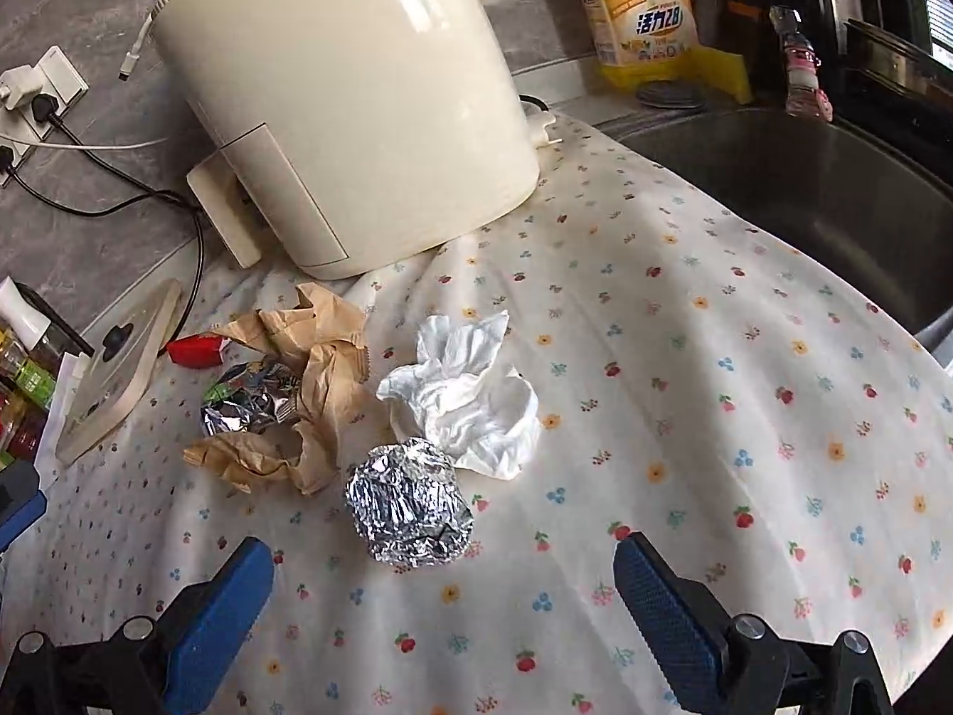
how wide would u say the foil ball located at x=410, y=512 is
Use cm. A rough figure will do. 4 cm.
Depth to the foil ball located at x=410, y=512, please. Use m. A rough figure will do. 0.14 m.
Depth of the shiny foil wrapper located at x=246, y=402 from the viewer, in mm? 211 mm.
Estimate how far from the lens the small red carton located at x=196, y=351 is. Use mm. 300 mm.
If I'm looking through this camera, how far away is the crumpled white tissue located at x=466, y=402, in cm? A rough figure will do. 18 cm.
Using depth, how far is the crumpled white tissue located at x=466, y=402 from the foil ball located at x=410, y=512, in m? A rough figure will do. 0.06 m.
